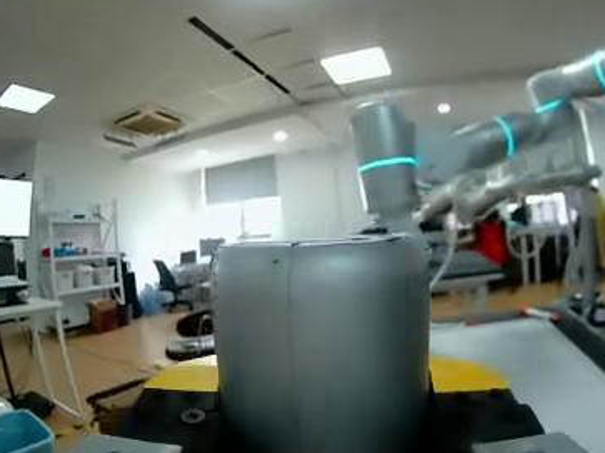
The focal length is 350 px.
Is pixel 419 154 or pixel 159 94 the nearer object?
pixel 419 154

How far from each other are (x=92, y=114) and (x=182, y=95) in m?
1.171

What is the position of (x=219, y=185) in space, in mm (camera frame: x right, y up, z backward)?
(-1364, 652, -5631)

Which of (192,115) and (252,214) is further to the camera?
(252,214)

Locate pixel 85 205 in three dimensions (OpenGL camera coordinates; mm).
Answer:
(-3147, 256, -4422)

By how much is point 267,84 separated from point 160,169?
9.791 ft

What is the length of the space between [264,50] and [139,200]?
3494 millimetres

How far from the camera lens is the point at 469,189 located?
1597 millimetres

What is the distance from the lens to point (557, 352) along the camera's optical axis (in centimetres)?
42.5

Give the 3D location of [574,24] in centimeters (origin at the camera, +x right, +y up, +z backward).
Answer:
(242.7, 182.3, -208.4)

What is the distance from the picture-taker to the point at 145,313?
487.8 cm

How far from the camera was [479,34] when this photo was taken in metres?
2.554

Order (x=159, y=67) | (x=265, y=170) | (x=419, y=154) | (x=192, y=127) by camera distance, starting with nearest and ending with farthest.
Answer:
1. (x=419, y=154)
2. (x=159, y=67)
3. (x=192, y=127)
4. (x=265, y=170)

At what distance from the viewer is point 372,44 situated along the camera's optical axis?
2.823 metres

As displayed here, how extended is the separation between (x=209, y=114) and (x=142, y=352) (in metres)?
2.896

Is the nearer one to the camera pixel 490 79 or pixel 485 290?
pixel 485 290

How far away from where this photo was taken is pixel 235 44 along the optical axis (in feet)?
8.712

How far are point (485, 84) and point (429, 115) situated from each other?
1084mm

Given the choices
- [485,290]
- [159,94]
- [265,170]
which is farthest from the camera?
[265,170]

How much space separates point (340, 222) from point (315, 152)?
111.8 centimetres

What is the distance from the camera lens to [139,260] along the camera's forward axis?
5.100 meters

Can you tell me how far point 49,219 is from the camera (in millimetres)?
3546

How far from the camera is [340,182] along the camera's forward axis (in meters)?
5.103
